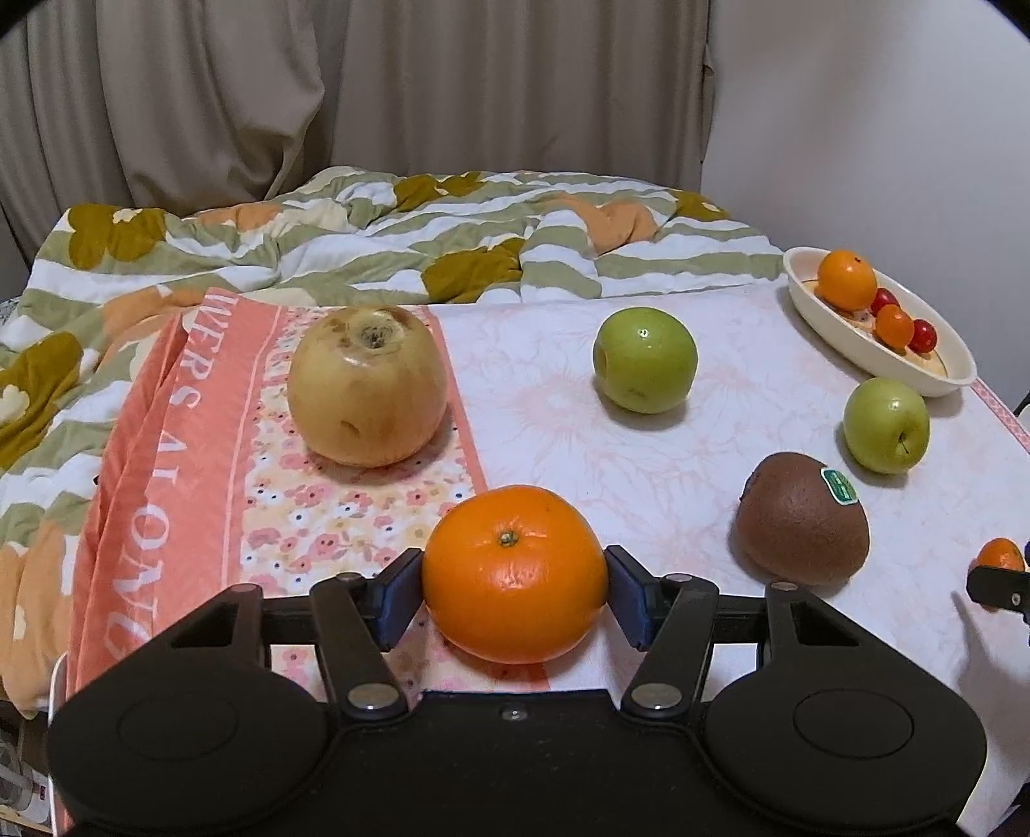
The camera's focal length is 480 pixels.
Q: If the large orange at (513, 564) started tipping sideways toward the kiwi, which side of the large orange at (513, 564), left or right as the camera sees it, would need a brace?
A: right
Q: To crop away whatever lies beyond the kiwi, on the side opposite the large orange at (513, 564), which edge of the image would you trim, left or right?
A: right
